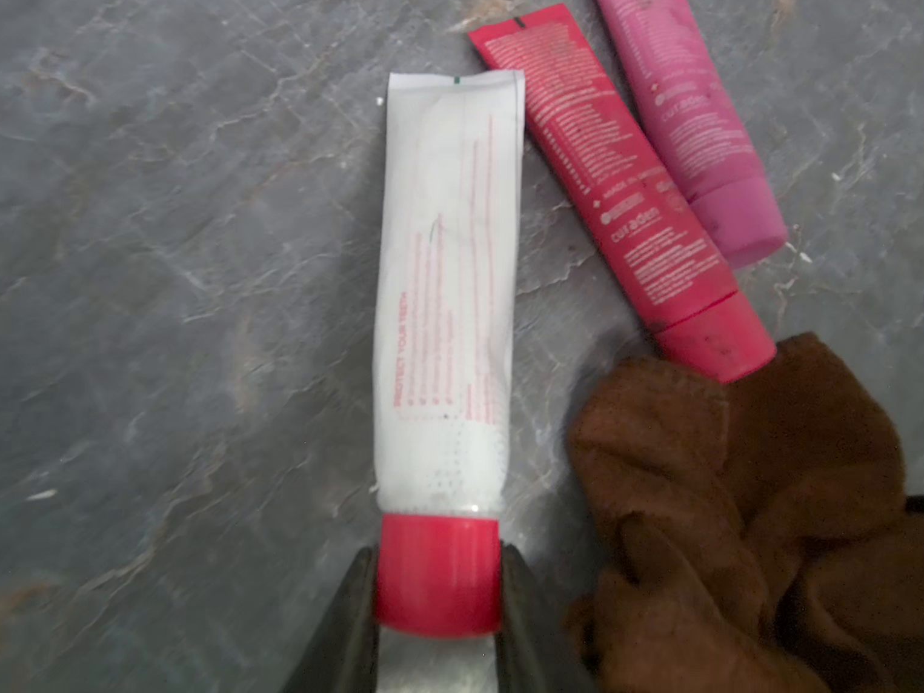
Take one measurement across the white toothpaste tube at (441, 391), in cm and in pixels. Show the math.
True span ≈ 14.3 cm
Endpoints: (430, 636), (456, 77)
Span in pixels = √((456 - 430)² + (636 - 77)²) = 560 px
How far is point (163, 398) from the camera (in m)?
0.116
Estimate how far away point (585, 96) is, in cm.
15.1
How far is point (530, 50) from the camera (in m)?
0.158
